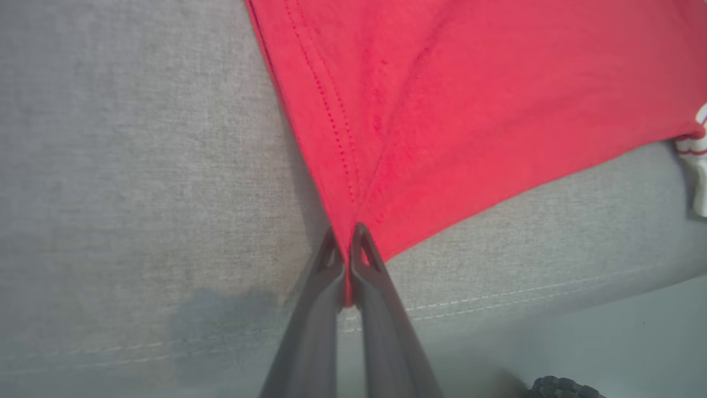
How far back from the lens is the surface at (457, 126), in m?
0.13 m
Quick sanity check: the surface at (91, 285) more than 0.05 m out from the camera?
Yes
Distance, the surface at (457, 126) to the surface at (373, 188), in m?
0.06 m
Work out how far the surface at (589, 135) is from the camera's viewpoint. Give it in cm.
16 cm
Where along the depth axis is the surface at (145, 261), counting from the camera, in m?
0.09 m
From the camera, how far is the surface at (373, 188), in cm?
11 cm
